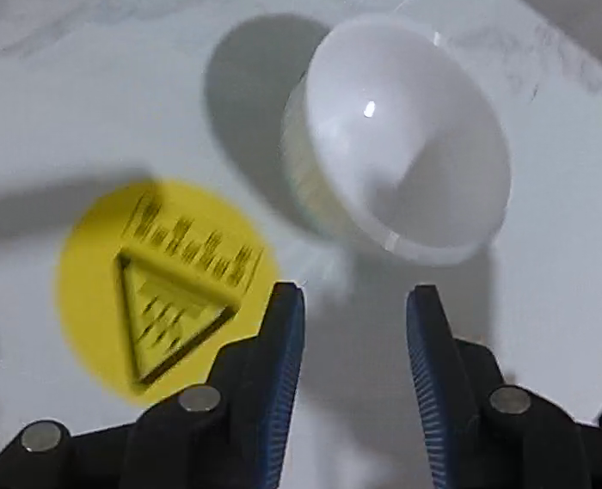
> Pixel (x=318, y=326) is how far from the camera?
Depth: 24.8 centimeters.
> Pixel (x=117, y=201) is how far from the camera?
Depth: 21.7 centimeters.
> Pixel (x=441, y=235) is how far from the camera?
Depth: 24.1 centimeters.
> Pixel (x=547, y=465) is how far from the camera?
Depth: 6.5 centimeters.
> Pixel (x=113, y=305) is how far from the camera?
Depth: 20.8 centimeters.
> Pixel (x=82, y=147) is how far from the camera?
Depth: 21.4 centimeters.
